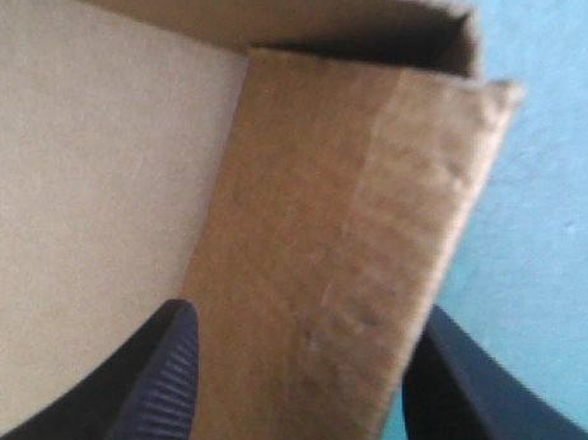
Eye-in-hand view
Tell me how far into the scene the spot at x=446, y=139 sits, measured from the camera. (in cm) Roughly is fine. About 9 cm
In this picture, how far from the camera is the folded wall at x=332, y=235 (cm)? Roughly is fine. About 11 cm
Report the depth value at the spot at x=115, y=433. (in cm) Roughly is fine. About 8 cm
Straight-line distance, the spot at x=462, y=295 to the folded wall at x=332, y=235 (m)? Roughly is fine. About 0.11 m
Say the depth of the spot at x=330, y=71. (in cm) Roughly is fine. About 13 cm
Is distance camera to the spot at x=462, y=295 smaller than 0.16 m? Nope
